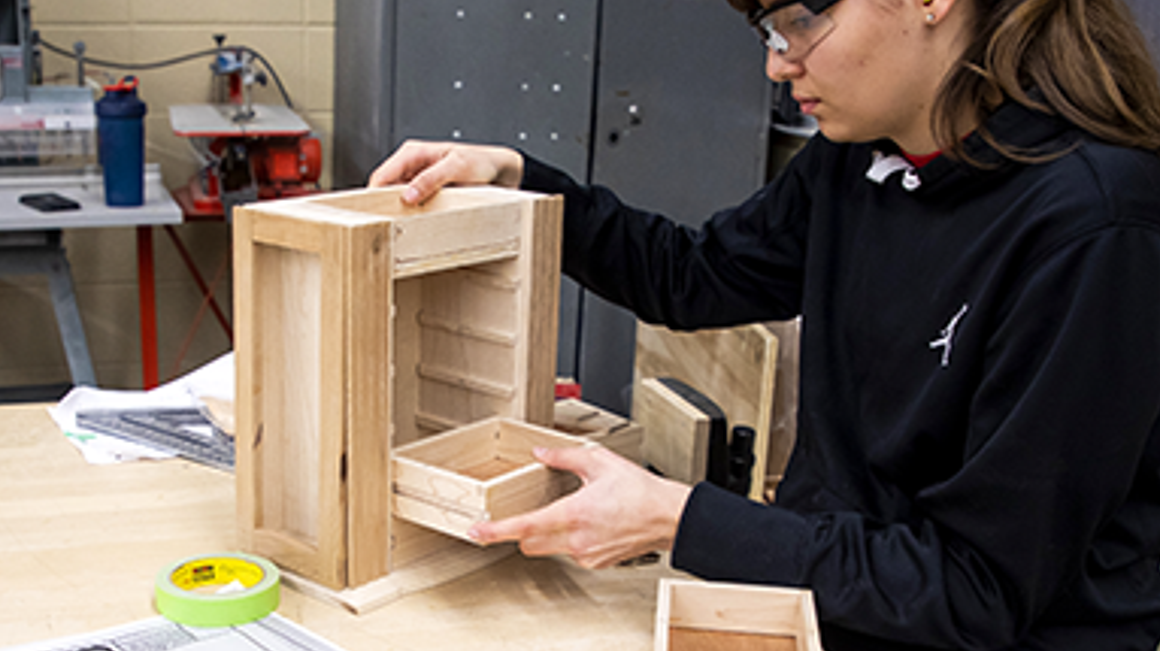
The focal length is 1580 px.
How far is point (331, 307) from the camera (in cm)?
119.4
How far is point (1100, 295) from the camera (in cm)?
109.4
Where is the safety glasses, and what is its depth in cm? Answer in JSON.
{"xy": [813, 10], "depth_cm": 119.8}
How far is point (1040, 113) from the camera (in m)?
1.20
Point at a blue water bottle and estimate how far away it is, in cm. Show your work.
Position in the image: (122, 143)
Edge pixels: (119, 83), (125, 204)
Apparent span = √((125 - 119)² + (204 - 83)²) = 121 px
Physical span ≈ 20.6 cm
Distance from the camera = focal length × physical span / apparent span = 1580 × 20.6 / 121 = 269.0 cm
